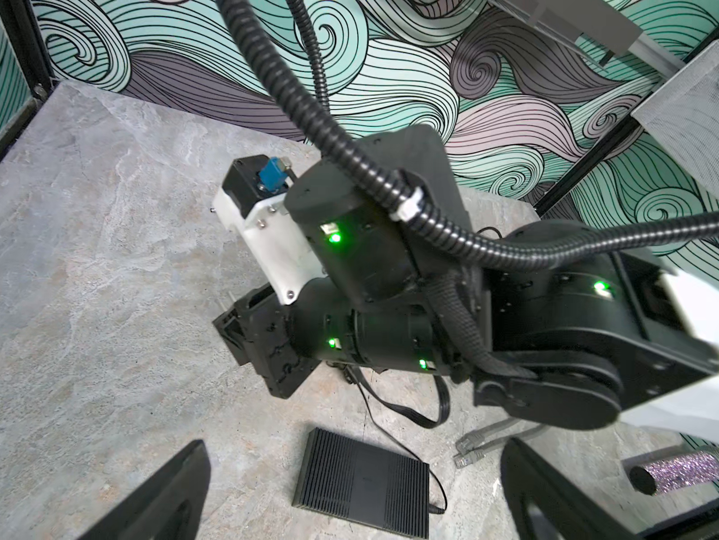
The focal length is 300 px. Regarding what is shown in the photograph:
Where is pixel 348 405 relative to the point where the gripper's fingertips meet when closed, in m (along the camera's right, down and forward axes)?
(-0.012, 0.106, 0.283)

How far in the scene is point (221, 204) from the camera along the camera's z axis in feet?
0.674

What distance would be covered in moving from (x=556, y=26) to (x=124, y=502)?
63.4 cm

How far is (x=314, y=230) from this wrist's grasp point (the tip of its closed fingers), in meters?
0.078

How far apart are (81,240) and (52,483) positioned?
9.80 inches

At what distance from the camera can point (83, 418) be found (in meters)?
0.274

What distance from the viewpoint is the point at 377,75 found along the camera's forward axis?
0.619 meters

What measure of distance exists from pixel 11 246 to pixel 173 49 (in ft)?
1.272

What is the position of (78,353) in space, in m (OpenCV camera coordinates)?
(-0.285, 0.079, 0.300)

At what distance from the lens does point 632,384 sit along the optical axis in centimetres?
11.9

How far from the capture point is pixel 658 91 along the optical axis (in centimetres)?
67.0

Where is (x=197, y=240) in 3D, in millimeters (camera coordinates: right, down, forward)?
(-229, -38, 425)

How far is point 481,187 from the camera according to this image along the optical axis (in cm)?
88.6

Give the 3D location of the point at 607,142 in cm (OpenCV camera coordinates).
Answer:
(65.0, -31.0, 81.0)

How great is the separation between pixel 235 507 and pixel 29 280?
1.028 feet

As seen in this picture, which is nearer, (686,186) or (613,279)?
(613,279)

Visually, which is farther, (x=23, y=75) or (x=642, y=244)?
(x=23, y=75)

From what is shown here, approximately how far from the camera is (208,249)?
424mm

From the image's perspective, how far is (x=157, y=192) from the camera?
44.5cm

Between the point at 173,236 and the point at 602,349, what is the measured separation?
0.465 meters

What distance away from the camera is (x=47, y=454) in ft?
0.825

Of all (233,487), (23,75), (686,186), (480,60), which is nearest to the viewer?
(233,487)

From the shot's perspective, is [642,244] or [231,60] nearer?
[642,244]

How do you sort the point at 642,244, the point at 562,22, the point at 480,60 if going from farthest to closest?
the point at 480,60
the point at 562,22
the point at 642,244

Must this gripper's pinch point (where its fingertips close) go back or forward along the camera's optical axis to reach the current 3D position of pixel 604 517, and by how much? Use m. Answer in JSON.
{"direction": "back", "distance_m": 0.031}

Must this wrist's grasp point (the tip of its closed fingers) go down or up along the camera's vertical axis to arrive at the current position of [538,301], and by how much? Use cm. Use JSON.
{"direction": "up", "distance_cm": 4.1}

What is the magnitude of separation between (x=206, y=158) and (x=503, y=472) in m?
0.580
